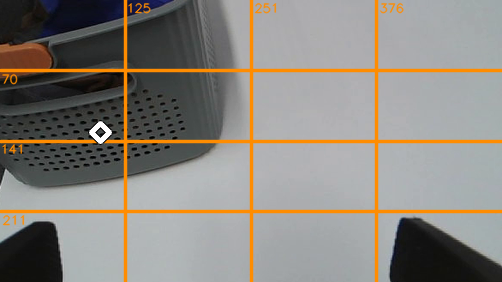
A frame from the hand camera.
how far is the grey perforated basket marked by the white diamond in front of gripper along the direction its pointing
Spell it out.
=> Twenty-six centimetres
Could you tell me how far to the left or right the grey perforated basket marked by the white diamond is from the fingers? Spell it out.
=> Eleven centimetres left
